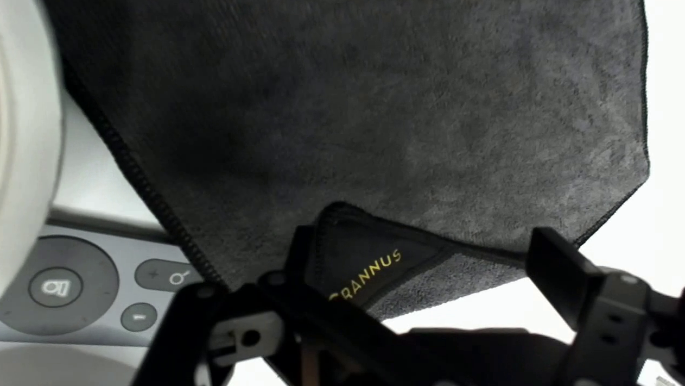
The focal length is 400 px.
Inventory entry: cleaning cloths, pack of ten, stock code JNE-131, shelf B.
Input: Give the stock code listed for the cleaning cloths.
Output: The stock code is JNE-131.
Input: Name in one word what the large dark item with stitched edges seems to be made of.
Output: Fabric
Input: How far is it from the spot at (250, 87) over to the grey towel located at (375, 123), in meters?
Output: Around 0.06 metres, point to point.
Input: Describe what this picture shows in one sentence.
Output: A black gripper is over a dark grey cloth with a folded corner, lying on a white surface beside a grey panel with buttons and a rounded white object.
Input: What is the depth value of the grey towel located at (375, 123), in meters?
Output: 0.19 metres from the camera.
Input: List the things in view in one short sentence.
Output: In view are a dark cloth, a black gripper, a grey panel with buttons and part of a round white object.
